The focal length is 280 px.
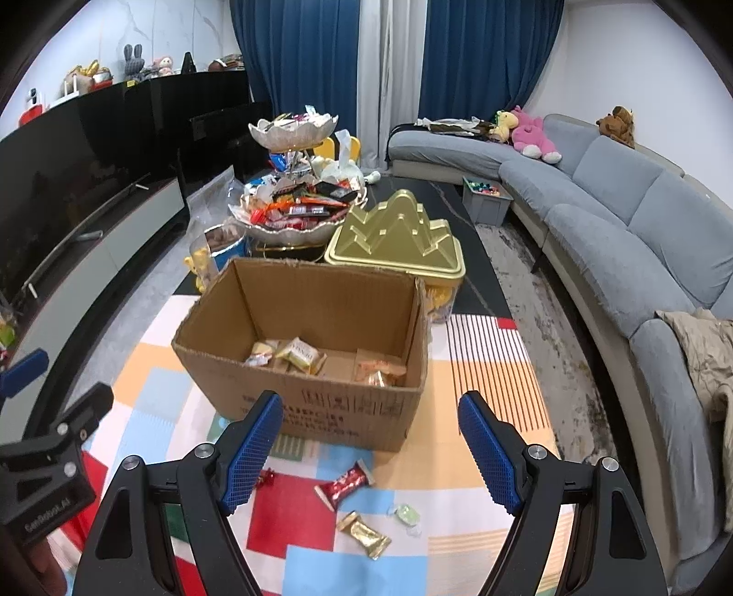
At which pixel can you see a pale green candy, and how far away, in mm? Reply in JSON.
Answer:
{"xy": [407, 515], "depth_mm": 246}

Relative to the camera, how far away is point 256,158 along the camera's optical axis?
1940mm

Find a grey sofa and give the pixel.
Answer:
(618, 220)

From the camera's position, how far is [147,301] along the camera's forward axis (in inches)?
42.10

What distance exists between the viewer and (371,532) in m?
0.231

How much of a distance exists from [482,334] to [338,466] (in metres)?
0.304

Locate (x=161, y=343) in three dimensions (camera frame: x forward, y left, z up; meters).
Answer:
(0.404, 0.374, -0.049)

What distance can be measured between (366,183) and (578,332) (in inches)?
41.46

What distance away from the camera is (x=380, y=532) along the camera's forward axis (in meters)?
0.238

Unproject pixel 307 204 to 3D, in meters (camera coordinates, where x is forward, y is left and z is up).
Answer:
(0.487, 0.117, 0.205)

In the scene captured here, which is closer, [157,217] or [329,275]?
[329,275]

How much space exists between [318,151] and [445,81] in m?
1.707

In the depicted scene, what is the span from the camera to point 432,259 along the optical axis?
1.266 feet

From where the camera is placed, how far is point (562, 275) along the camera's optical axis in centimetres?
99.5

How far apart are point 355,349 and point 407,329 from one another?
8.8cm

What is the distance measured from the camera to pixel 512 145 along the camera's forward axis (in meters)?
1.859

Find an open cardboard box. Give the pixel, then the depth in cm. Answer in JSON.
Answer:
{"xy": [320, 404], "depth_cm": 22.8}

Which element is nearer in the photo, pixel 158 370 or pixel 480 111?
pixel 158 370

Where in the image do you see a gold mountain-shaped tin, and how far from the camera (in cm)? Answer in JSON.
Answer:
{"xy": [398, 239], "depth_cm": 37.9}

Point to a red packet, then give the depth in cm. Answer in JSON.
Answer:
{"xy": [344, 484], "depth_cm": 26.3}

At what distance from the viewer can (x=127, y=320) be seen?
976mm

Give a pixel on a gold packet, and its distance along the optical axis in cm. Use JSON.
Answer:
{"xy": [363, 535], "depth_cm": 22.9}

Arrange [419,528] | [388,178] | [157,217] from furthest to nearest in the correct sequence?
[157,217] → [388,178] → [419,528]
